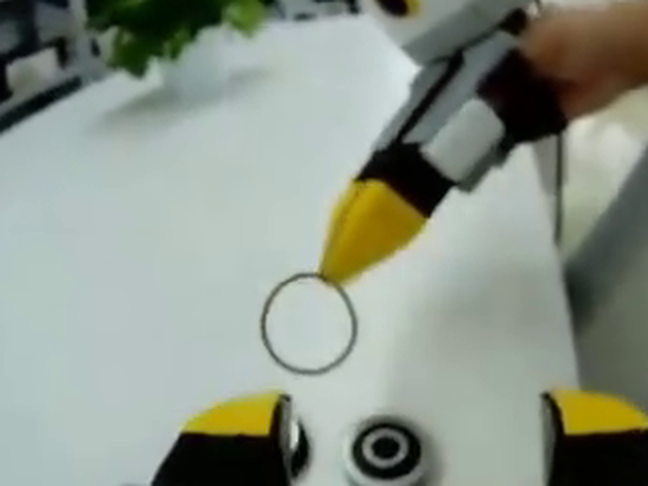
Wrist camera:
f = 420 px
is the camera less than 0.4 m away from point (x=413, y=195)
Answer yes or no. yes
Judge whether point (x=321, y=243) lies more than 0.83 m away from the camera. Answer yes or no. no
depth check: point (x=245, y=209) beyond point (x=441, y=405)? Answer yes or no. yes
How far from the camera would you say point (x=259, y=7) is? (Unit: m) 0.719 m
